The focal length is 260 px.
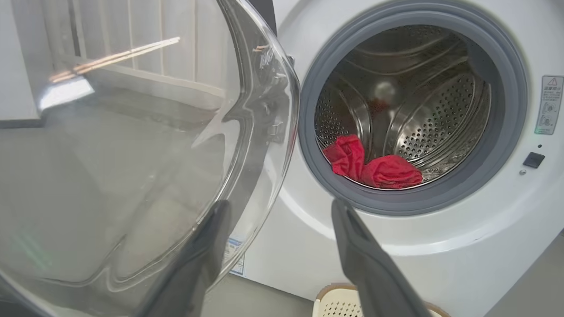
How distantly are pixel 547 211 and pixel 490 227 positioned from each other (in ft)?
0.27

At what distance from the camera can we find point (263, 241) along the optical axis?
0.57m

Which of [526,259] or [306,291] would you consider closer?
[526,259]

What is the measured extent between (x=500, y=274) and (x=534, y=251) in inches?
2.81

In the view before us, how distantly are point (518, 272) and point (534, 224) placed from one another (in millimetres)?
105

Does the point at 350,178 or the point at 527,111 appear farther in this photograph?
the point at 350,178

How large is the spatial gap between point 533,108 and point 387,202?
0.25 metres

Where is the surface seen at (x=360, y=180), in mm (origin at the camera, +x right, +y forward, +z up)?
(165, 542, -47)

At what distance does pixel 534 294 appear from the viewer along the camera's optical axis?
77.0 cm

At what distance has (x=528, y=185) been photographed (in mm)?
396

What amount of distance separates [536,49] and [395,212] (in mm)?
311

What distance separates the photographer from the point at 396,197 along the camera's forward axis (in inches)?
19.01

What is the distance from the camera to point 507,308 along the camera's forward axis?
0.70m

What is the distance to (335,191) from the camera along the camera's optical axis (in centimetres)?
49.1

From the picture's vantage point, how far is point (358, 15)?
0.37m

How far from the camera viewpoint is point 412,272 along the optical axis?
49.8 centimetres

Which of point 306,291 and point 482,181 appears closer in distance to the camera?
point 482,181

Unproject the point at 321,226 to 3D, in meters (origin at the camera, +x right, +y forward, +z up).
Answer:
(0.079, 0.522, -0.140)

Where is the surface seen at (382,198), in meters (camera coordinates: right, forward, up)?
(0.188, 0.485, -0.076)

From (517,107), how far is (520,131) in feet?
0.12

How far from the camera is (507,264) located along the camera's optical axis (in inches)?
17.35
